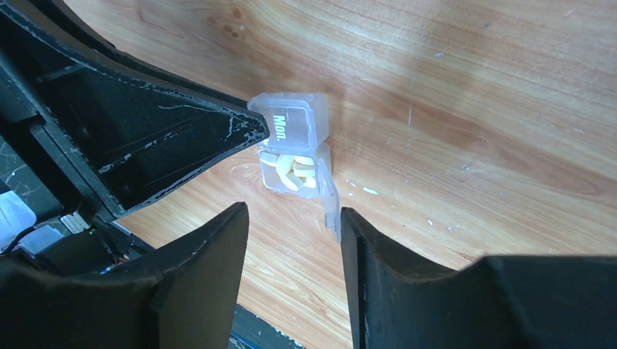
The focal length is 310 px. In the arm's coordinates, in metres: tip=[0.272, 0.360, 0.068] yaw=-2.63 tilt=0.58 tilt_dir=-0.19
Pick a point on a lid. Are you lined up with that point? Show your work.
Lid: at (328, 193)
Spot straight below the gripper: (323, 176)
Error right in the picture ≈ -0.001 m
Error up in the picture ≈ -0.018 m
Picture right, in the arm's axes = (cos(yaw), sin(yaw)) = (cos(-2.63), sin(-2.63)) = (-0.872, -0.490)
Picture up, in the arm's axes = (-sin(yaw), cos(yaw)) = (0.490, -0.872)
Move = error right * picture right + error up * picture up = -0.001 * (-0.872, -0.490) + (-0.018) * (0.490, -0.872) = (-0.008, 0.016) m
Target = tip + move = (0.272, 0.360) + (-0.008, 0.016) = (0.264, 0.376) m
Distance to move = sqrt((-0.008)^2 + 0.016^2) = 0.018 m
Lined up (within 0.02 m)? 0.018 < 0.02, so yes
